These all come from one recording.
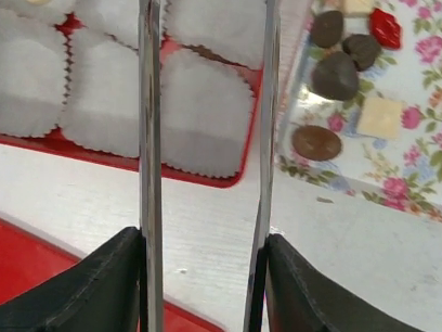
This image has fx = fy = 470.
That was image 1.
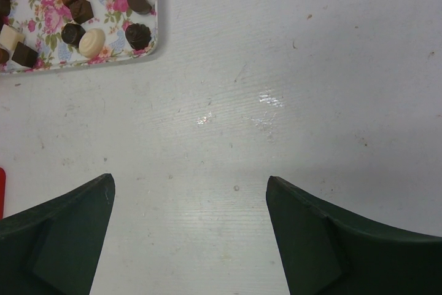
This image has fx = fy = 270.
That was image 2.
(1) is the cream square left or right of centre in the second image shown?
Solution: Left.
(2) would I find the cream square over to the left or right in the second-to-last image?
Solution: Right.
